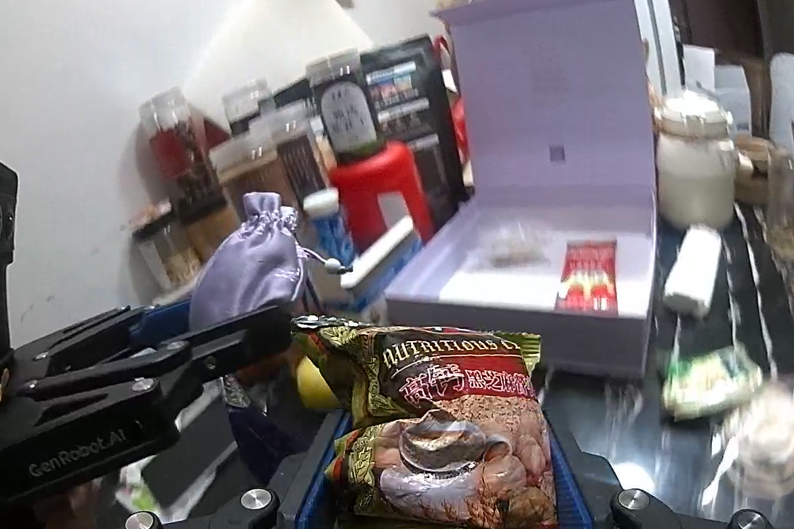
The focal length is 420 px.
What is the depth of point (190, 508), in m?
0.266
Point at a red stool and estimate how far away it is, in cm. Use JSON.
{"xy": [380, 190], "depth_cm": 40.3}
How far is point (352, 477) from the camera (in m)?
0.088
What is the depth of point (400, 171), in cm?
41.1
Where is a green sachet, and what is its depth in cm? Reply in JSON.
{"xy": [708, 384], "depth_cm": 23.8}
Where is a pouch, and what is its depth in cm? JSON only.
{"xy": [254, 265], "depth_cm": 15.2}
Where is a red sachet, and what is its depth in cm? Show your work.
Pixel: (590, 282)
Edges: (561, 277), (616, 277)
Apparent size = 616 - 561 = 55 px
Physical size ≈ 5.3 cm
Distance from the camera = focal length * physical size / apparent size = 420 * 5.3 / 55 = 40.5 cm
